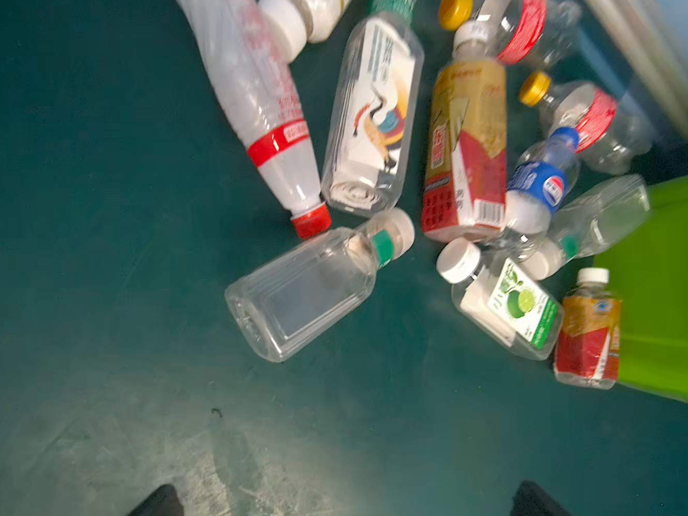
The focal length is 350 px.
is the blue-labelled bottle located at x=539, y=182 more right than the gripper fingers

yes

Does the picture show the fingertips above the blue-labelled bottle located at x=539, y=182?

no

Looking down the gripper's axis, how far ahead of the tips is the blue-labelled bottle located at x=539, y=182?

around 28.3 cm

